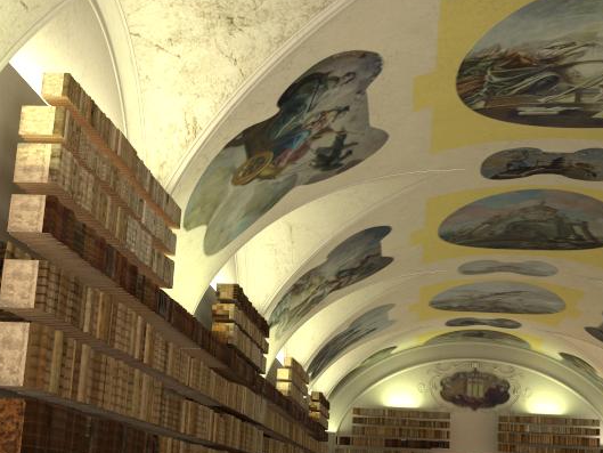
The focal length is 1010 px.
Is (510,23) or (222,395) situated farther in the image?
(222,395)

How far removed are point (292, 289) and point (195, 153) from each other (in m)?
8.56

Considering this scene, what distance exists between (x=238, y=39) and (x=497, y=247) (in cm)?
1330

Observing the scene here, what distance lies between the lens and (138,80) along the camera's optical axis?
11266 millimetres

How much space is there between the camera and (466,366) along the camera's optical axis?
118 feet

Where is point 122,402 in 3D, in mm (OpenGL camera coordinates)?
(-1666, -1634, -9321)

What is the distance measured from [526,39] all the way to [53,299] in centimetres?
756

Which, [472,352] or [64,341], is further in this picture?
[472,352]

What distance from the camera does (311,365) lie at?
27.8 m

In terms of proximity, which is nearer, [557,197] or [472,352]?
[557,197]

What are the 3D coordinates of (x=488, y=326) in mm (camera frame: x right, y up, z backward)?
(6166, -3313, -33272)

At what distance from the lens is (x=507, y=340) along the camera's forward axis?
3533 centimetres

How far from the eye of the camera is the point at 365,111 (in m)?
13.7

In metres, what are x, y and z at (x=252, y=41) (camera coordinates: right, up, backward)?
(-0.53, 1.98, -10.97)

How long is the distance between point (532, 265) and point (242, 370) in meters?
10.7

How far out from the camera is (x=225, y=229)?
46.5 feet

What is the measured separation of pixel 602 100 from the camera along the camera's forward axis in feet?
47.9

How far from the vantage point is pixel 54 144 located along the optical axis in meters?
7.56

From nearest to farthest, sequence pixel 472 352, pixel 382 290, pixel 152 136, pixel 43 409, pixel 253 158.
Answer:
pixel 43 409 → pixel 152 136 → pixel 253 158 → pixel 382 290 → pixel 472 352

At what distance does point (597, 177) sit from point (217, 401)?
8083 millimetres

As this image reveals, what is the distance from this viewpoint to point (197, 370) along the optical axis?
12.7m

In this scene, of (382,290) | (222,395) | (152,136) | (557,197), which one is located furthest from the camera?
(382,290)

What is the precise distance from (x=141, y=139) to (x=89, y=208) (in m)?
3.53
